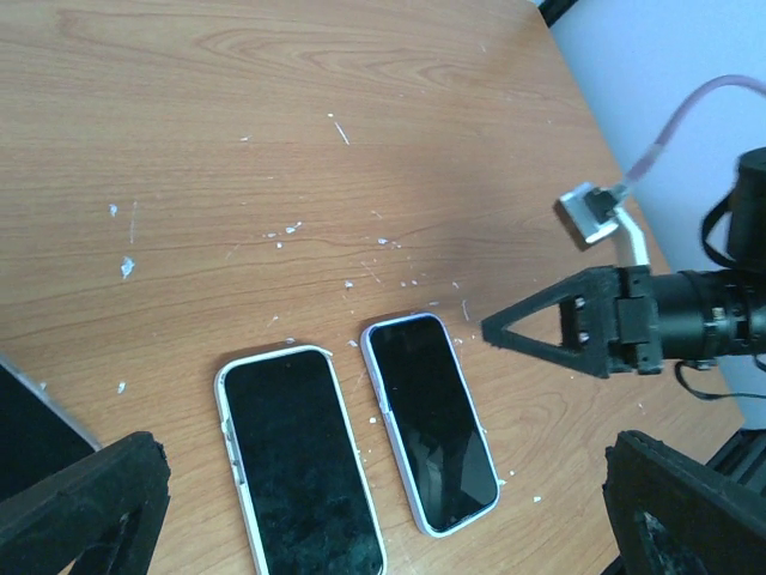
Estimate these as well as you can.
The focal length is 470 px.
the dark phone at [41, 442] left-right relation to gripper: Left
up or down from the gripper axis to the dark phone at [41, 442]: Down
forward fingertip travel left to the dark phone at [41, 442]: 9.4 cm
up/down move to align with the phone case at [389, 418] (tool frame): 14.5 cm down
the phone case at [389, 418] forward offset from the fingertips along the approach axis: 18.4 cm
